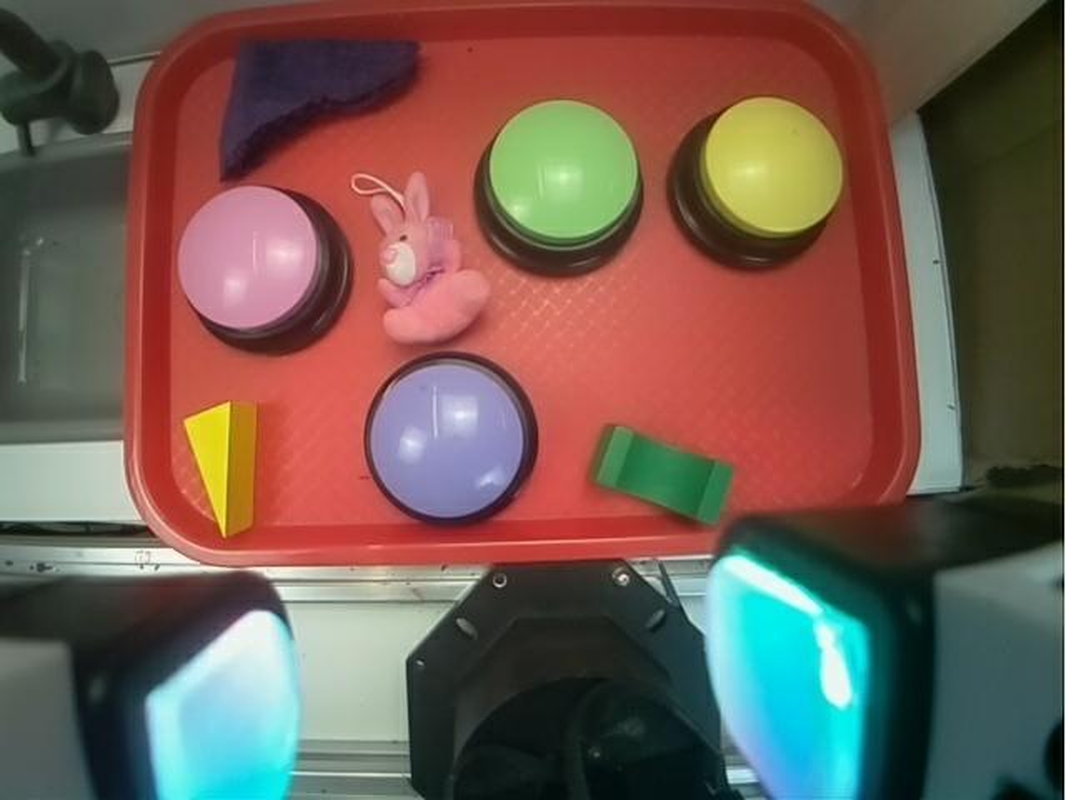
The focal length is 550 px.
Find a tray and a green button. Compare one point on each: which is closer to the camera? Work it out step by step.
Tray: at (775, 374), depth ≈ 28.9 cm
Green button: at (563, 174), depth ≈ 25.4 cm
Depths: 25.4 < 28.9
Closer to the camera: green button
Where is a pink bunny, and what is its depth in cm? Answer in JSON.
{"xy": [435, 299], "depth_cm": 25.6}
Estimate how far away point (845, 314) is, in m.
0.29
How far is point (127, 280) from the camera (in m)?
0.27
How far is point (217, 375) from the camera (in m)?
0.28
